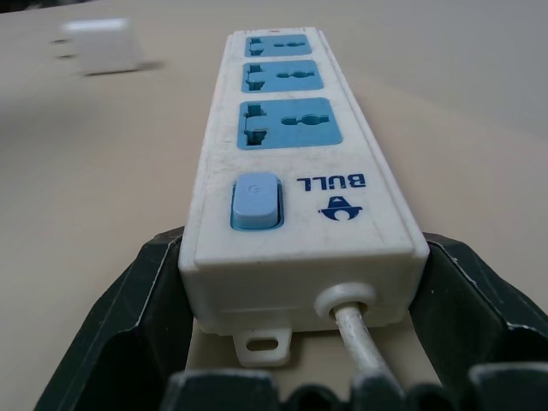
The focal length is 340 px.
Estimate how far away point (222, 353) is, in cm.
9.4
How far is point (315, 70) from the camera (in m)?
0.140
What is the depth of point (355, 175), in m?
0.088
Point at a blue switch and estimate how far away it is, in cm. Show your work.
Pixel: (255, 201)
Edges: (233, 201), (278, 201)
Size in the image = 278 - 233 = 45 px
Real size: about 1.1 cm
Distance from the camera = focal length * real size / size in the image = 340 * 1.1 / 45 = 8.3 cm
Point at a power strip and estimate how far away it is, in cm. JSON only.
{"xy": [301, 229], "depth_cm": 7.8}
